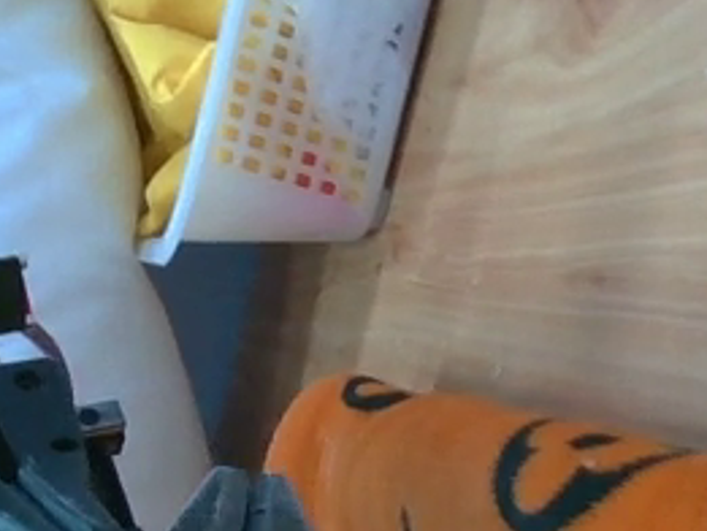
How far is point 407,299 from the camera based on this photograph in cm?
47.4

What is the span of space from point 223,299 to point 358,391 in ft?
1.35

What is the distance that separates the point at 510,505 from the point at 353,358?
0.932 ft

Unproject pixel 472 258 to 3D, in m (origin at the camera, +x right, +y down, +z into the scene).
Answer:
(0.046, -0.002, 0.419)

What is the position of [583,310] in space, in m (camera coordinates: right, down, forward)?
(0.071, 0.014, 0.331)

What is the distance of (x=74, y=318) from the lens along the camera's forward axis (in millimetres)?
498

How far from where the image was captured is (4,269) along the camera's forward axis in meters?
0.31

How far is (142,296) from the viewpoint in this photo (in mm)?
530

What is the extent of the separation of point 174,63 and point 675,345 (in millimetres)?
305

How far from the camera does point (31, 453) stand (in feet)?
0.82

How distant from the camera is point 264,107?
1.587ft

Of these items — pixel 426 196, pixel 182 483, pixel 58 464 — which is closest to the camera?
pixel 58 464

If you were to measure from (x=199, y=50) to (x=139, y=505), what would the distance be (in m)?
0.22

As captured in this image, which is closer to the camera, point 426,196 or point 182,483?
point 426,196

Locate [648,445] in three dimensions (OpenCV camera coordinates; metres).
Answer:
(0.062, 0.038, 0.222)

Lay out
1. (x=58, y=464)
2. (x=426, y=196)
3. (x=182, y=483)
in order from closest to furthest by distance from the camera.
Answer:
1. (x=58, y=464)
2. (x=426, y=196)
3. (x=182, y=483)

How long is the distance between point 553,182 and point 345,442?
116mm

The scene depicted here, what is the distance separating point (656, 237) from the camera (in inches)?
12.02

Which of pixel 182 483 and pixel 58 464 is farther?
pixel 182 483

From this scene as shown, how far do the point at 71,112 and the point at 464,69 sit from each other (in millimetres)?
190

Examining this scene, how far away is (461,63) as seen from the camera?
48.7 cm

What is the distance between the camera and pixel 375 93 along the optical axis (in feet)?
1.70
